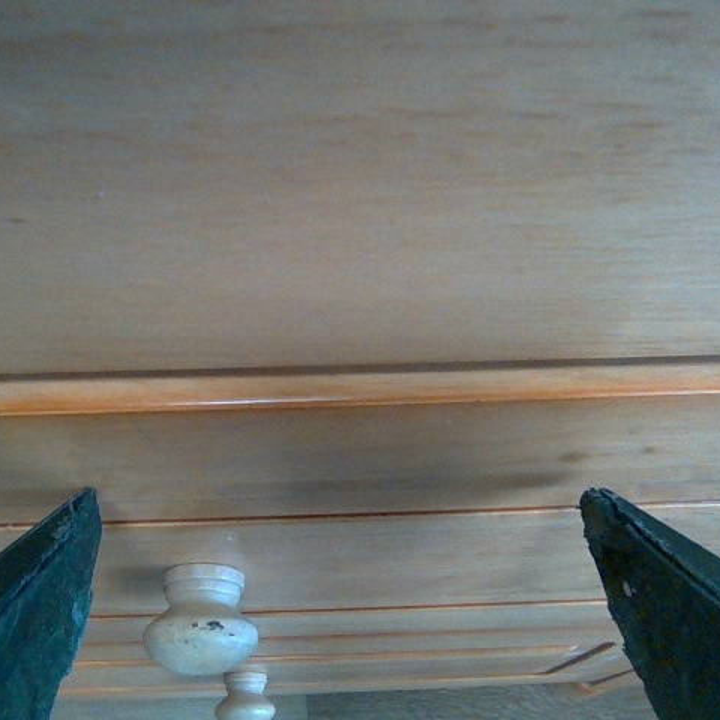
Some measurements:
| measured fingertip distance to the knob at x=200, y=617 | 4.3 centimeters |
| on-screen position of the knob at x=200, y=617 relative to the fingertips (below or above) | below |
